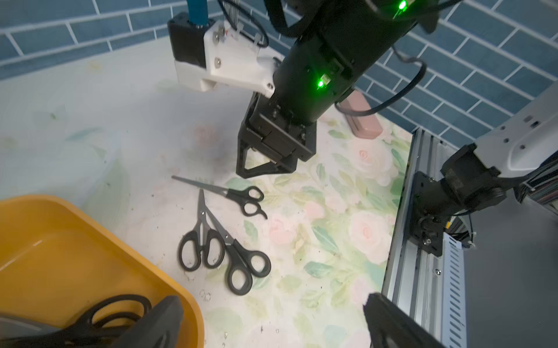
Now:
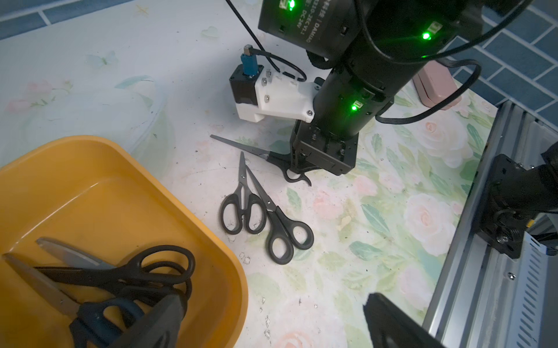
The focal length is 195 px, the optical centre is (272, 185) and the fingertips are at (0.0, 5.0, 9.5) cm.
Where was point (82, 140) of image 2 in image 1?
[23, 200]
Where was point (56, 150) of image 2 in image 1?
out of view
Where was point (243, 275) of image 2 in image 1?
[199, 313]
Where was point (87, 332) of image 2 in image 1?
out of view
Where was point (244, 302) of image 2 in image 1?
[200, 340]
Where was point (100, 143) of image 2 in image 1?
[43, 201]
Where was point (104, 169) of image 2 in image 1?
[48, 226]
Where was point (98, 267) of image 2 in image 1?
[40, 333]
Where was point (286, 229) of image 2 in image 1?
[245, 259]
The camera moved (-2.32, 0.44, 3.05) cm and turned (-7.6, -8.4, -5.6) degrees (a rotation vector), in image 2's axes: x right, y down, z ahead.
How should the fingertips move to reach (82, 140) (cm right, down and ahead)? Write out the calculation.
Match in image 1: (23, 200)
Lens distortion: small, but non-square pixels can throw off triangulation
Depth by eye ~ 18.7 cm
Right of the camera = (x - centre x) * depth / focal length = (82 - 272) * 18.7 / 195 = -18.2 cm
Down from the camera = (y - centre y) * depth / focal length = (140 - 185) * 18.7 / 195 = -4.3 cm
Offset = (right, down, depth) - fingertips = (-18.2, -4.3, 18.7) - (0.0, 5.0, 9.5) = (-18.2, -9.3, 9.2) cm
If I closed now, would that point be between the fingertips? no
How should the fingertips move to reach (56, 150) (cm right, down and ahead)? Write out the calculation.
Match in image 1: out of view, so can't triangulate
Depth by eye ~ 18.4 cm
Right of the camera = (x - centre x) * depth / focal length = (56 - 272) * 18.4 / 195 = -20.4 cm
Down from the camera = (y - centre y) * depth / focal length = (150 - 185) * 18.4 / 195 = -3.3 cm
Offset = (right, down, depth) - fingertips = (-20.4, -3.3, 18.4) - (0.0, 5.0, 9.5) = (-20.4, -8.3, 8.9) cm
If I closed now, would that point be between the fingertips? no
